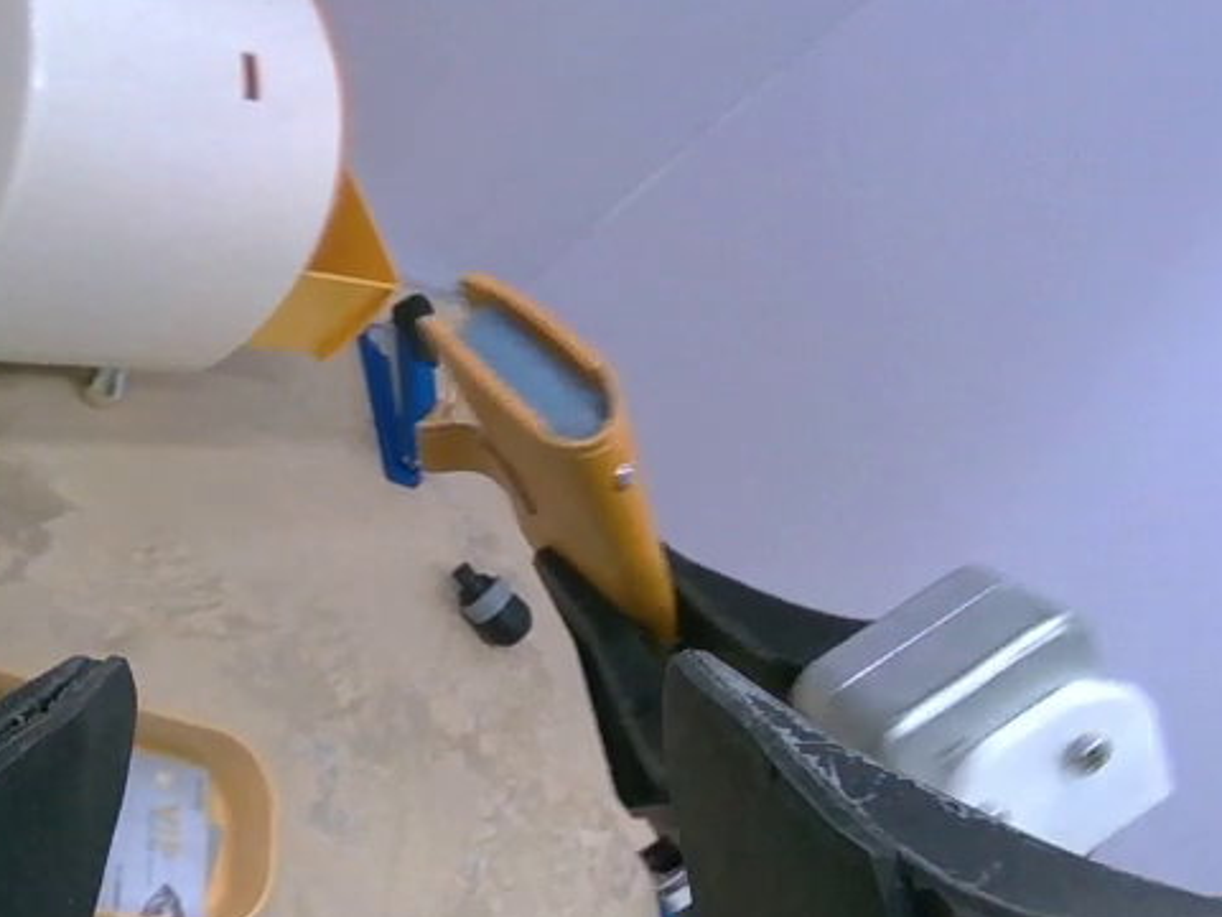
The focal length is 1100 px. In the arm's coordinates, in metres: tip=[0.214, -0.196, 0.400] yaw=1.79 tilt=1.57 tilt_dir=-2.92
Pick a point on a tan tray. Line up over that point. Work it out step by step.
Tan tray: at (243, 801)
Spot straight below the gripper: left of the image
Offset right in the image: about 0.184 m
Offset up in the image: about 0.184 m
Image right, in the arm's axes = (cos(yaw), sin(yaw)) = (cos(1.79), sin(1.79)) = (-0.217, 0.976)
Image up, in the arm's axes = (-sin(yaw), cos(yaw)) = (-0.976, -0.217)
Move = offset right * image right + offset up * image up = 0.184 * (-0.217, 0.976) + 0.184 * (-0.976, -0.217) = (-0.220, 0.140) m
New position = tip + move = (0.214, -0.196) + (-0.220, 0.140) = (-0.006, -0.056) m
Distance to move = sqrt((-0.220)^2 + 0.140^2) = 0.261 m
Lined up before moving (within 0.02 m)? 0.261 >= 0.02, so no
